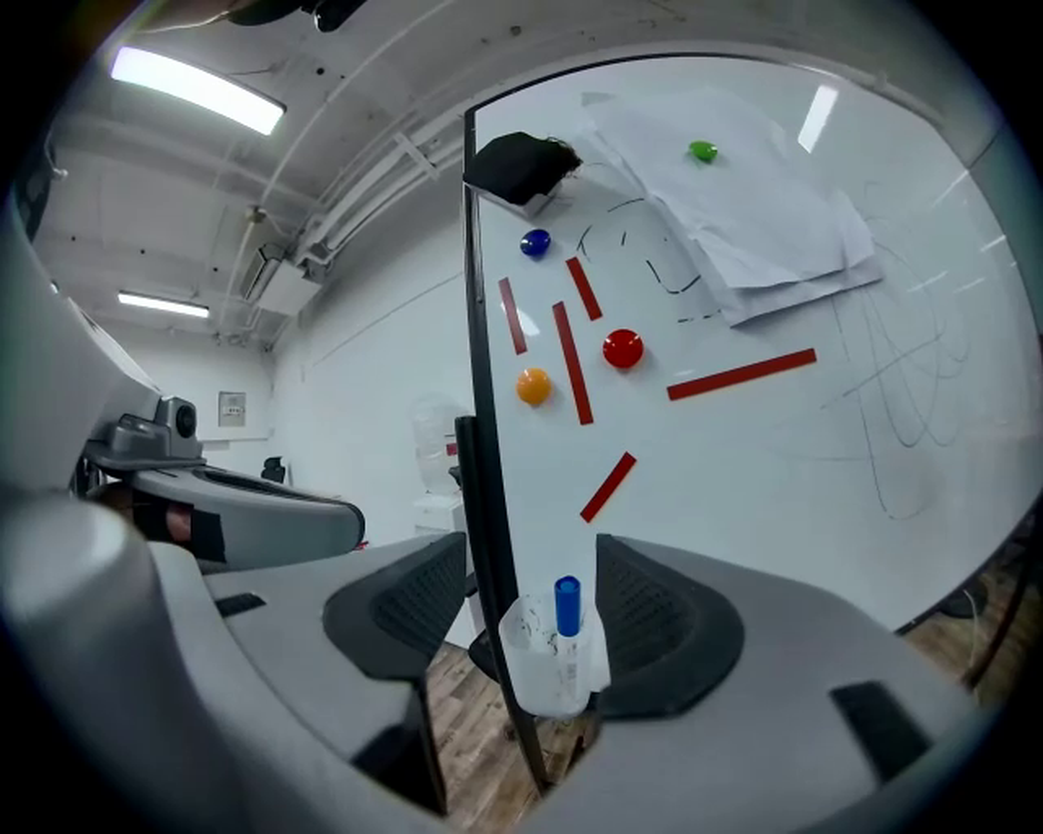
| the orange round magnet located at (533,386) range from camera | 197 mm. |
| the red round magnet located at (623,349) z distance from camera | 171 mm. |
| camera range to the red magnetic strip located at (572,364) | 194 mm. |
